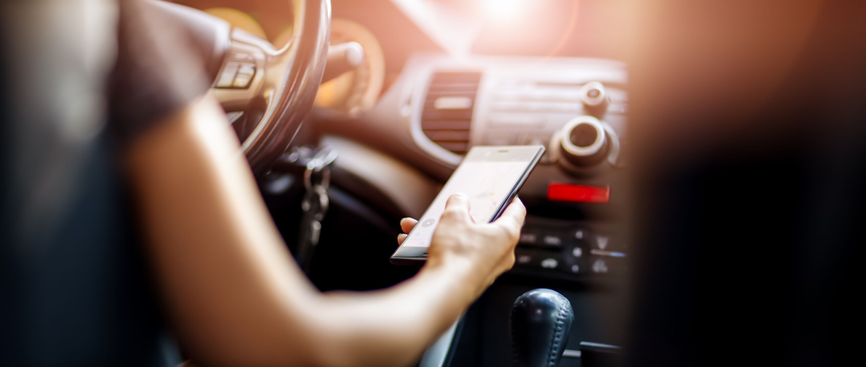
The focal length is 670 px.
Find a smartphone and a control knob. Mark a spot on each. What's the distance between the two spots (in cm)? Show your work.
Smartphone: at (482, 192), depth ≈ 53.0 cm
Control knob: at (584, 141), depth ≈ 66.2 cm
Difference in the image plane ≈ 11.9 cm
Depth difference = 66.2 - 53.0 = 13.2 cm
Total distance = sqrt(difference in the image plane^2 + depth difference^2) = sqrt(11.9^2 + 13.2^2) = 17.8 cm
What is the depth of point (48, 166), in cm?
31.0
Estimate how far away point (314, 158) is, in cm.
76.9
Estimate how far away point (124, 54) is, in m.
0.33
